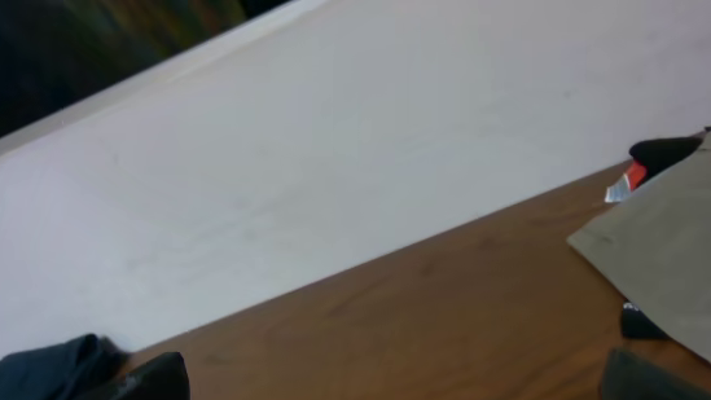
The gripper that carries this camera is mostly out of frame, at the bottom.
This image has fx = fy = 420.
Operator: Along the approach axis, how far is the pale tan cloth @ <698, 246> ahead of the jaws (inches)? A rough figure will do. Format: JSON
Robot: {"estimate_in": 11}
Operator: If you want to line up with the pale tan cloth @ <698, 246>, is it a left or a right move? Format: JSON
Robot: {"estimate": "right"}
